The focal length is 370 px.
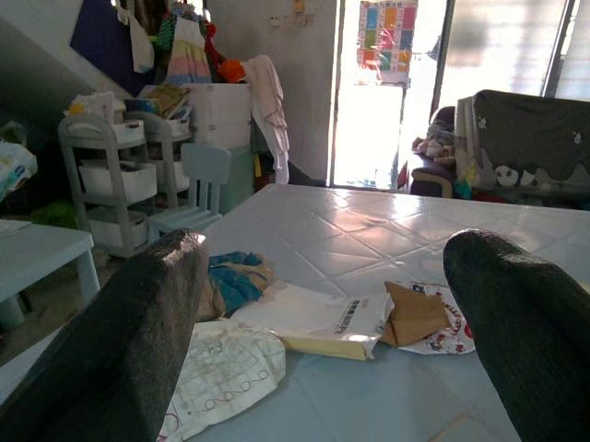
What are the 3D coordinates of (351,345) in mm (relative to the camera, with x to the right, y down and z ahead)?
(49, 110, 323)

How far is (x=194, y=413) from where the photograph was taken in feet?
0.85

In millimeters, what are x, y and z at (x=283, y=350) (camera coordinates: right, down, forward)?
(-8, 109, 307)

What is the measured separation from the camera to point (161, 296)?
0.07m

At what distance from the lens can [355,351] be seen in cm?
31.9

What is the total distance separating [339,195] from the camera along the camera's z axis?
87.8 cm

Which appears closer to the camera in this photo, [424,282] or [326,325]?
[326,325]

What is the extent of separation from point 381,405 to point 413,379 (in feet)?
0.14

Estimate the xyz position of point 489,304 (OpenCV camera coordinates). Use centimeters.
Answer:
(4.2, 1.9, 8.2)

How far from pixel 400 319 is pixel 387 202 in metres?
0.50

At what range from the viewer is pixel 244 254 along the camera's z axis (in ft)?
1.71

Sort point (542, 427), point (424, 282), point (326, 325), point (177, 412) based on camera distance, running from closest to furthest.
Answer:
point (542, 427), point (177, 412), point (326, 325), point (424, 282)

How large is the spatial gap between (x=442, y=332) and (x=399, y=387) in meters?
0.08

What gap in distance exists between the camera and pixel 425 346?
13.71 inches

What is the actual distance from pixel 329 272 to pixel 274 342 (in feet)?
0.69

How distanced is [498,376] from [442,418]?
24.3 cm

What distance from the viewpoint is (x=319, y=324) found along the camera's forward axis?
0.37 meters

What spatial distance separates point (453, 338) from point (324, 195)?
55.4 cm

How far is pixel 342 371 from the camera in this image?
1.073 ft

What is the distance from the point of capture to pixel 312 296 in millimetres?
434

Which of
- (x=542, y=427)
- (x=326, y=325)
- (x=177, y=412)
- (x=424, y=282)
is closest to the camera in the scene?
(x=542, y=427)

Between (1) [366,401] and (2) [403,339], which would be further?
(2) [403,339]

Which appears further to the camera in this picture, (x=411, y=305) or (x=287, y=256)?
(x=287, y=256)
